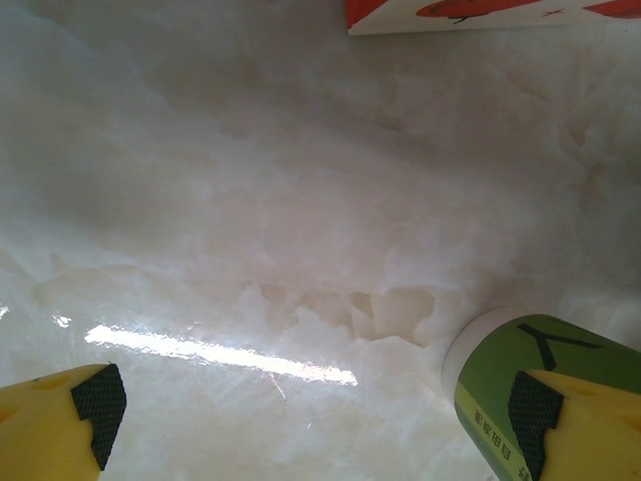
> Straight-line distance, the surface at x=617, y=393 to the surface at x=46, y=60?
16.4 centimetres
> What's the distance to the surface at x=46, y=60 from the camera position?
11.2 centimetres
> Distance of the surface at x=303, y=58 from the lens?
13.0 centimetres
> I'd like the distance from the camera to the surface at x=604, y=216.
18.2 centimetres
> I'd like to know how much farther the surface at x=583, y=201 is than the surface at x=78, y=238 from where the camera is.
4.9 centimetres
